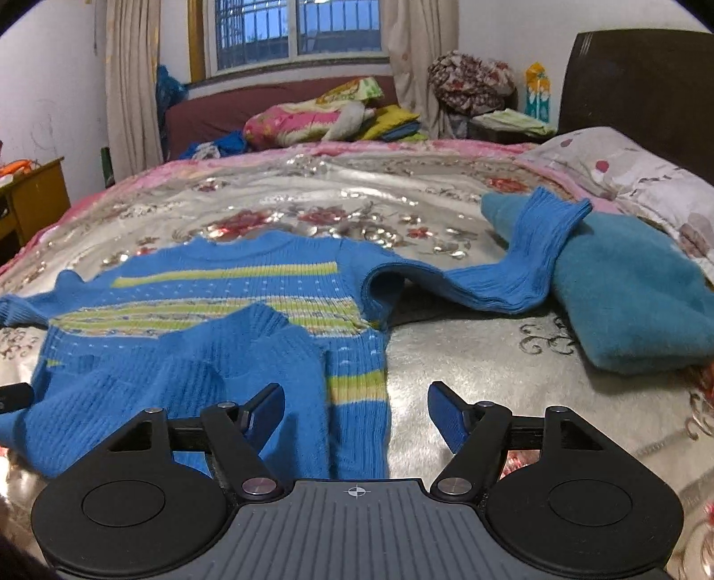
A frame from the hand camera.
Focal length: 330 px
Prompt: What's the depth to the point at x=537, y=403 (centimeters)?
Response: 19.2

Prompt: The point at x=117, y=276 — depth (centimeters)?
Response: 33.8

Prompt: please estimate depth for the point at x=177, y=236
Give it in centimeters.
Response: 46.2

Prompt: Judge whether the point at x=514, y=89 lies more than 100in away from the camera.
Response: Nope.

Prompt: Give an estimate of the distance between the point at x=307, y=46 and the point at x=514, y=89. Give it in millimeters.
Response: 1429

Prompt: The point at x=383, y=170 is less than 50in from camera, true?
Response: Yep.

